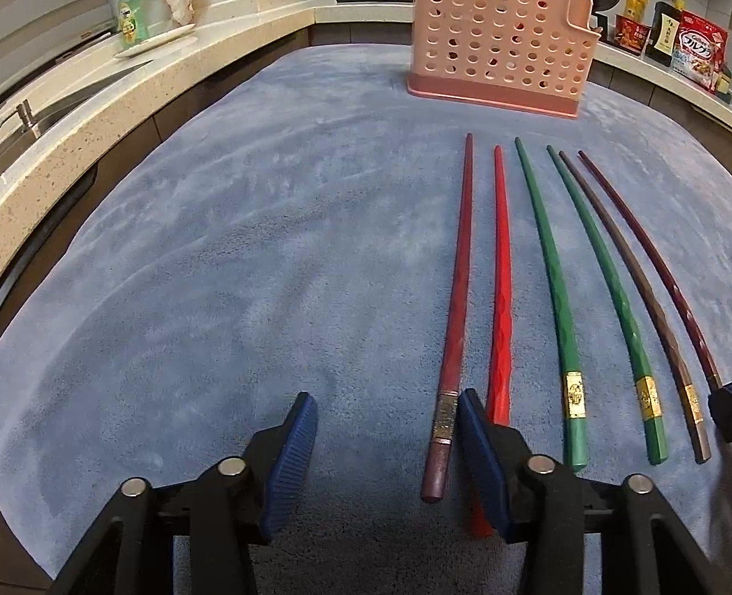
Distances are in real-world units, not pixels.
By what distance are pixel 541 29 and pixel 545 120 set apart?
0.09m

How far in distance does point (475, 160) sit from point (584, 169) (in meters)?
0.10

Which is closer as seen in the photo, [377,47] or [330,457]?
[330,457]

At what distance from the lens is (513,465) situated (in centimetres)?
7.4

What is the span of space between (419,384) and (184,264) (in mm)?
131

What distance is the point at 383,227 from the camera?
0.18 metres

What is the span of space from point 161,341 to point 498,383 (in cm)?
14.4

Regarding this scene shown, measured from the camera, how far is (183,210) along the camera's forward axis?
0.19 meters

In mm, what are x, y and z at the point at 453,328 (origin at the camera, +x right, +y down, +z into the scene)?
(35, 13, 138)

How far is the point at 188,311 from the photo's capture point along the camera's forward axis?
5.84 inches

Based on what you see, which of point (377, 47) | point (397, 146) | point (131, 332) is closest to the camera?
point (131, 332)

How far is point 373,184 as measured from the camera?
201 millimetres

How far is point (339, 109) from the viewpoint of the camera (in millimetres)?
272

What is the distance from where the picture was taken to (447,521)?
0.315 feet

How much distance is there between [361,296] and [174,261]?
0.10 meters

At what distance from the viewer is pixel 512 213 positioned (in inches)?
7.29

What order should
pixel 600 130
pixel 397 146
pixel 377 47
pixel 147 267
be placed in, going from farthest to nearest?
pixel 377 47 → pixel 600 130 → pixel 397 146 → pixel 147 267

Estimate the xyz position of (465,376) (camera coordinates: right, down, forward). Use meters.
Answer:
(0.038, 0.030, 0.128)

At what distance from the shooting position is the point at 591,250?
16.9 cm

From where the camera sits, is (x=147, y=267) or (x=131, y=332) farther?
(x=147, y=267)

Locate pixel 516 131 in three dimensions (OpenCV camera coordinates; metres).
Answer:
(0.125, -0.142, 0.254)

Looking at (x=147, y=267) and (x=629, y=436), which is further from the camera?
(x=147, y=267)

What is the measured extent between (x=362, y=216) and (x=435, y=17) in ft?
0.71
